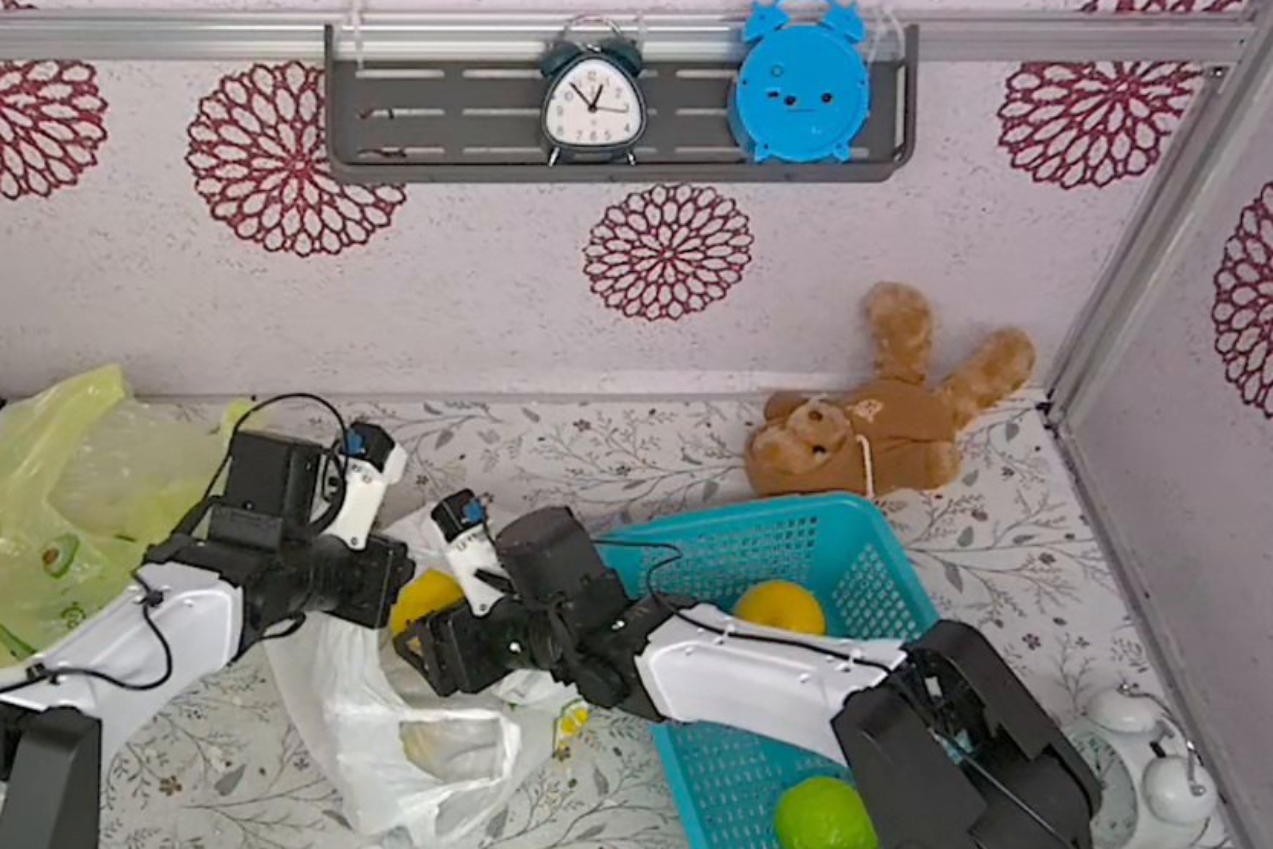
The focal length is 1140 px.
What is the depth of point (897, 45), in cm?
93.8
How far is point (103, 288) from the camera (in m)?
1.160
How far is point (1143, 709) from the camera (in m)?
0.848
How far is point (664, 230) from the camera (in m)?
1.131
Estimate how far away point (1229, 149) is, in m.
1.014
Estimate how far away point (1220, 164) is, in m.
1.035
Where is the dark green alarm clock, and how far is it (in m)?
(595, 101), 0.919 m
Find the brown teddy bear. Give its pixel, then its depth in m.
(898, 430), 1.110 m
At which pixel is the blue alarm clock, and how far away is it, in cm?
(804, 69), 91.7 cm
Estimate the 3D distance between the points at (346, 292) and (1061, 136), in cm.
69.4
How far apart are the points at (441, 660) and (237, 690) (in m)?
0.234
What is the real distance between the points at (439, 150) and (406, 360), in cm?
33.2
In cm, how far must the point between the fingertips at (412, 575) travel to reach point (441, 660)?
9.5
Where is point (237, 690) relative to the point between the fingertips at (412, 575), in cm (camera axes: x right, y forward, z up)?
-15.9, 6.9, -10.6
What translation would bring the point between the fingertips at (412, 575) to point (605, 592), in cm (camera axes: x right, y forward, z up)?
14.2, -15.6, -0.3
